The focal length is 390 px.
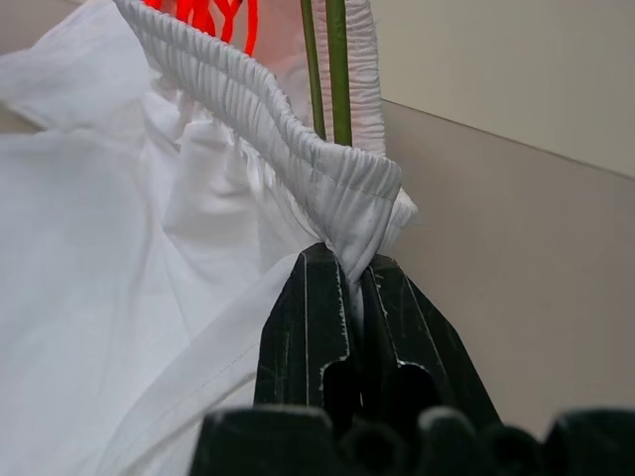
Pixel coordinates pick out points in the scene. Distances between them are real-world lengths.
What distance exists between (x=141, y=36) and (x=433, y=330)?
133mm

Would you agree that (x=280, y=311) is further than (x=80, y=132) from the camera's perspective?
No

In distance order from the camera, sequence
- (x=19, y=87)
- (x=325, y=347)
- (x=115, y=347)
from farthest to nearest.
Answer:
(x=19, y=87) → (x=115, y=347) → (x=325, y=347)

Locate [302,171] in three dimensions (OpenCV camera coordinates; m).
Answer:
(-0.002, -0.013, 0.078)

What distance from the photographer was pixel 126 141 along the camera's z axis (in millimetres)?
237

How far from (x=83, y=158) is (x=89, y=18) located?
0.156 meters

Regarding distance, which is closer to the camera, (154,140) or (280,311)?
(280,311)

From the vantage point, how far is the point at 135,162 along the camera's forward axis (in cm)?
23.0

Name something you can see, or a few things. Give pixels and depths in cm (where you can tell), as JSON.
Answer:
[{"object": "wire hanger", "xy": [340, 71]}, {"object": "gathered waistband", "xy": [299, 129], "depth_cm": 7.8}]

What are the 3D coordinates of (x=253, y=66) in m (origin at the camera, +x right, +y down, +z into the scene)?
(-0.015, -0.042, 0.098)

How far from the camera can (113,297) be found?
0.650 feet

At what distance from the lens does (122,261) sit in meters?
0.206

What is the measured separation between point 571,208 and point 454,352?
0.315 metres

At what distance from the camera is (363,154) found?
0.228 feet

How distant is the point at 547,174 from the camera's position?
1.075ft

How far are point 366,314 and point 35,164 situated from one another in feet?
0.821

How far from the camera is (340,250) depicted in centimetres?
7.6

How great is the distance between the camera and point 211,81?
4.59 inches
